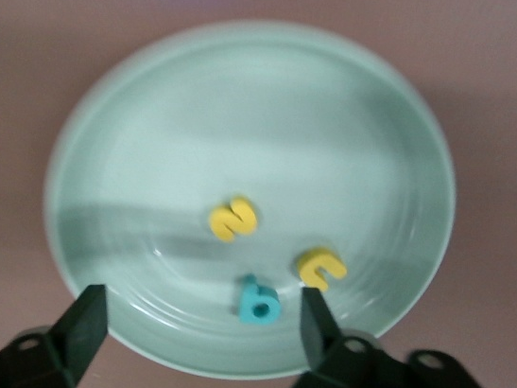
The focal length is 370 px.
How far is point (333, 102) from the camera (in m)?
0.177
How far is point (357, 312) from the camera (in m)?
0.214
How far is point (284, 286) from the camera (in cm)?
21.9
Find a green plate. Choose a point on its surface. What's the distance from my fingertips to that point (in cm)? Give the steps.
Where the fingertips would meet: pixel (207, 298), depth ≈ 16.4 cm
Green plate: pixel (282, 115), depth ≈ 18.1 cm
Ahead = object depth - fingertip depth = 18.1 - 16.4 = 1.7 cm
Right of the fingertips ≈ 3.6 cm
Down from the fingertips ≈ -8.4 cm
Total distance = √(ahead² + right² + down²) = √(1.7² + 3.6² + (-8.4)²) = 9.3 cm
